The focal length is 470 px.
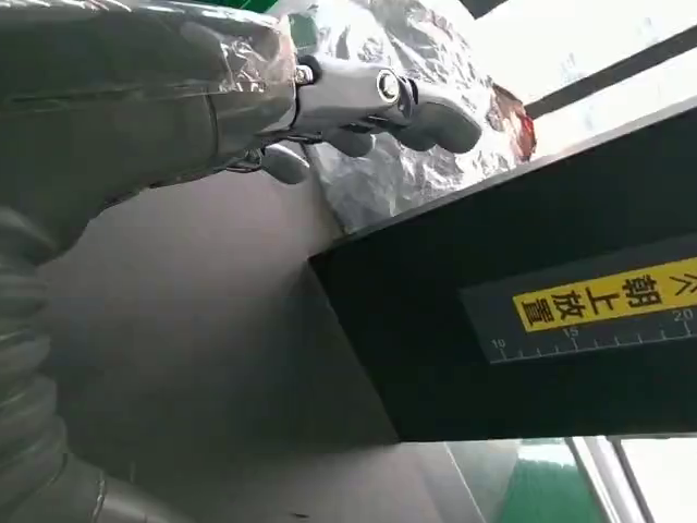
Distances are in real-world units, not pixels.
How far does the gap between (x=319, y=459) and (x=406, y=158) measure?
9.39 inches

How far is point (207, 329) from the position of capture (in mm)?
251

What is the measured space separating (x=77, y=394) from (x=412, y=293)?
18.1 centimetres

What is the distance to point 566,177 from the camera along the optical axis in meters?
0.216

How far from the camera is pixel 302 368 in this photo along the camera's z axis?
0.954ft

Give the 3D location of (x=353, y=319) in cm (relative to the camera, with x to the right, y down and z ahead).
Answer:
(0.4, 4.0, 32.1)

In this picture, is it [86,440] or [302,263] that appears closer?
[86,440]

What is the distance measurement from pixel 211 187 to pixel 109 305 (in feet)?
0.314

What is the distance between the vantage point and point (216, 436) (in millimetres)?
236

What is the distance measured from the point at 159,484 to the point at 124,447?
2.4cm

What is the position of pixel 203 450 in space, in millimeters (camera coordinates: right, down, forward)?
(-71, 92, 229)

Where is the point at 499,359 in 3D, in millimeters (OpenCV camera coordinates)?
(89, 57, 270)

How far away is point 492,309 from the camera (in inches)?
10.29

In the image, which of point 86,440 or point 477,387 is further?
point 477,387

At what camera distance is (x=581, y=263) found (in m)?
0.226

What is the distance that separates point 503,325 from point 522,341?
14 millimetres

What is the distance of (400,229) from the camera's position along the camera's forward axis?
27.7 cm

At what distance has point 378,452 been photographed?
0.318 metres

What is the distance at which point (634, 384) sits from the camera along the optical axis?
23.3 centimetres

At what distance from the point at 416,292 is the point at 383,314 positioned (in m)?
0.031
